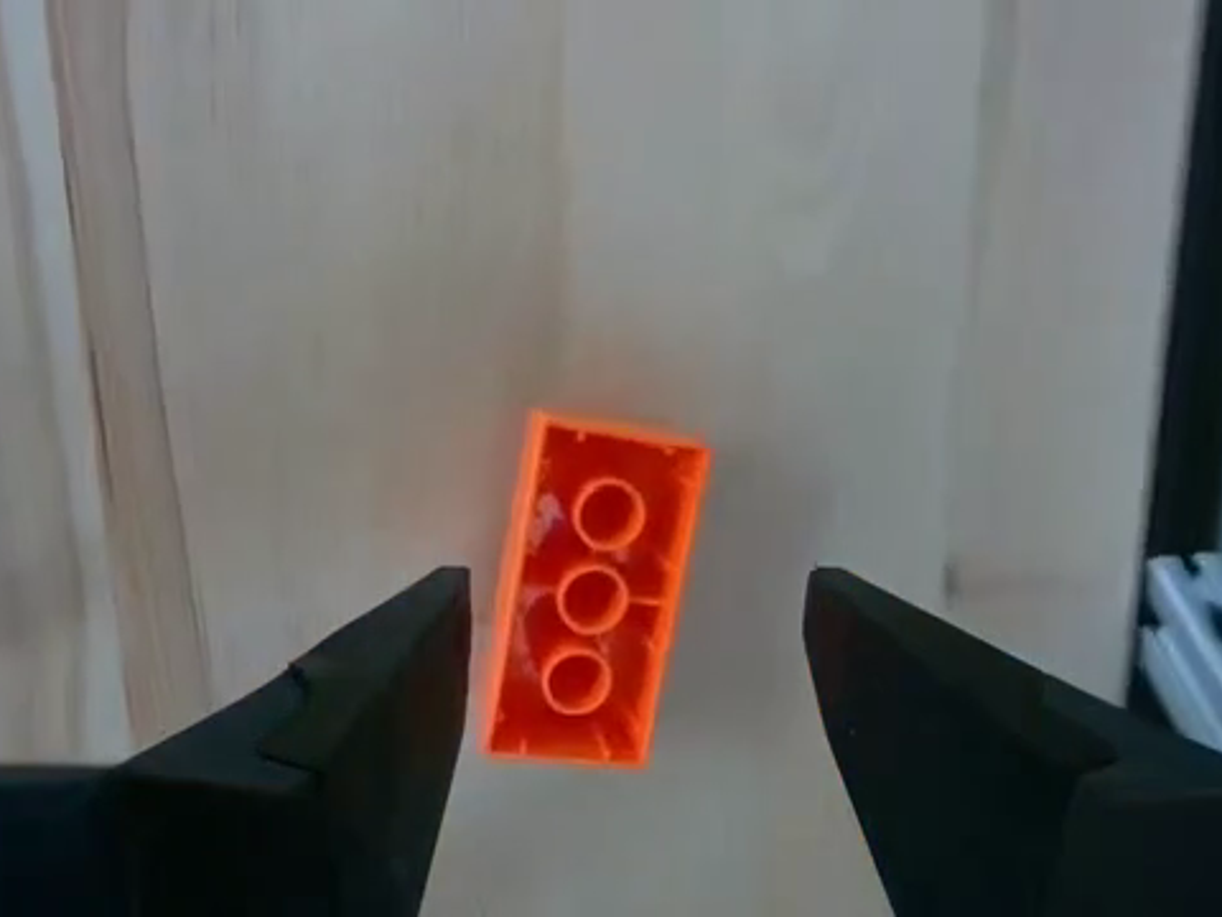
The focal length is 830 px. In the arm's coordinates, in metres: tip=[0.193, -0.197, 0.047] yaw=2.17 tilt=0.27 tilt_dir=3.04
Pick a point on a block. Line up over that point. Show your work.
Block: pixel (594, 592)
Going straight down, the gripper lands at: (595, 538)
Error right in the image ≈ 0.000 m
Error up in the image ≈ -0.010 m
Image right, in the arm's axes = (cos(yaw), sin(yaw)) = (cos(2.17), sin(2.17)) = (-0.564, 0.826)
Image up, in the arm's axes = (-sin(yaw), cos(yaw)) = (-0.826, -0.564)
Move = error right · image right + error up · image up = 0.000 · (-0.564, 0.826) + (-0.010) · (-0.826, -0.564) = (0.008, 0.006) m
Target = tip + move = (0.193, -0.197) + (0.008, 0.006) = (0.201, -0.191) m
Distance to move = √(0.008² + 0.006²) = 0.010 m
Lined up before the move (within 0.02 m)? 0.010 < 0.02, so yes
